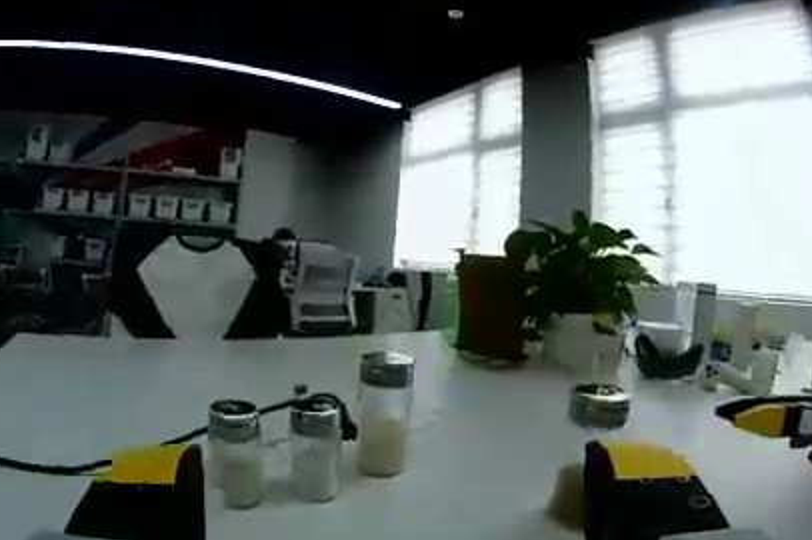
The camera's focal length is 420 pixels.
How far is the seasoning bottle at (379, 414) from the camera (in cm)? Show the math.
Real size ≈ 5.3 cm
Endpoints: (359, 414), (411, 414)
Size in the image = 411 - 359 = 52 px
Depth = focal length × real size / size in the image = 420 × 5.3 / 52 = 42.8 cm
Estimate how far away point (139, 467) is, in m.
0.085
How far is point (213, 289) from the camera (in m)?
1.027
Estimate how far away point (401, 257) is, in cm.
443.9
